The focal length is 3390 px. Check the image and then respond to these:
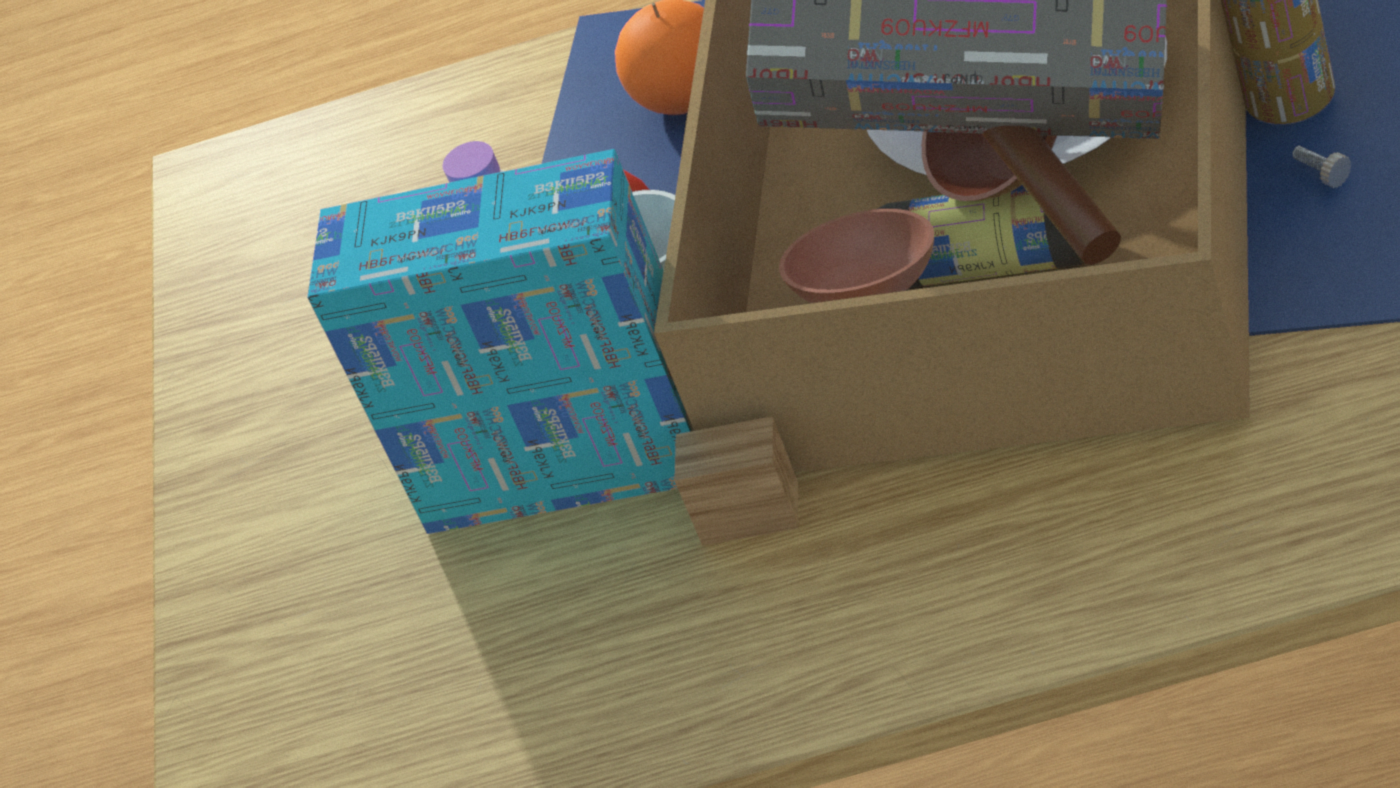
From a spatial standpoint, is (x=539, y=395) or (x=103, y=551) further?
(x=103, y=551)

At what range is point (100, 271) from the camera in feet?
10.54

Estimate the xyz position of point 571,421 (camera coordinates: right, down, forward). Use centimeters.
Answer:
(-7.1, 1.5, 187.3)

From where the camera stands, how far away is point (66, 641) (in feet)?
9.43

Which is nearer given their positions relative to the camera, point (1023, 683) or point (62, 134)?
point (1023, 683)

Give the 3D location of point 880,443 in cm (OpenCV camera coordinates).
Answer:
(9.9, 2.7, 186.6)

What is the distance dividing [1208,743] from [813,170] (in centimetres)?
63.4

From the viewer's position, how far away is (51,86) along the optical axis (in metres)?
3.45

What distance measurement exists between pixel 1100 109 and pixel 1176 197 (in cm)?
13.7

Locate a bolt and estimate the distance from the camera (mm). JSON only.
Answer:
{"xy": [1328, 167], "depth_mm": 1914}

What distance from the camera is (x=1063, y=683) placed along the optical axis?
173.7 cm

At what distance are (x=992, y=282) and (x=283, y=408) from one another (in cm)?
49.6

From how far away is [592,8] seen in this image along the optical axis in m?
3.28

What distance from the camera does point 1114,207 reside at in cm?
196.1

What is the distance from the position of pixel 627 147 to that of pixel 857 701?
498 millimetres

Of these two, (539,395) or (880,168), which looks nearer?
(539,395)

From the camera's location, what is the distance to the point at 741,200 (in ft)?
6.59

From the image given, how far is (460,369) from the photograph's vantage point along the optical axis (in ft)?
6.06
